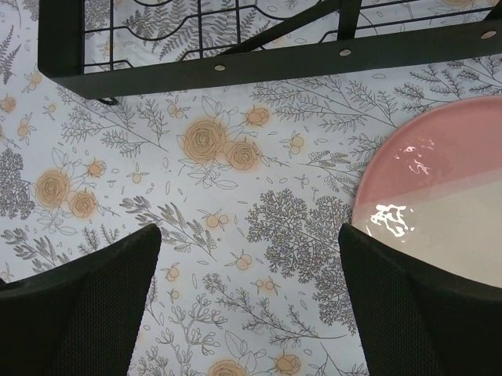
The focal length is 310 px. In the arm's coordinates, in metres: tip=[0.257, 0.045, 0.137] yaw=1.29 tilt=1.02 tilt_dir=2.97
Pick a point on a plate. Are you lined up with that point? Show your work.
Plate: pixel (429, 196)
Spot straight below the gripper: (275, 232)
Error right in the image ≈ 0.127 m
Error up in the image ≈ 0.029 m
Image right, in the arm's axes = (cos(yaw), sin(yaw)) = (cos(1.29), sin(1.29)) = (0.277, 0.961)
Image up, in the arm's axes = (-sin(yaw), cos(yaw)) = (-0.961, 0.277)
Move = error right * image right + error up * image up = 0.127 * (0.277, 0.961) + 0.029 * (-0.961, 0.277) = (0.007, 0.130) m
Goal = tip + move = (0.257, 0.045) + (0.007, 0.130) = (0.264, 0.175) m
Distance to move = sqrt(0.007^2 + 0.130^2) = 0.130 m
Lined up (within 0.02 m)? 0.130 >= 0.02, so no
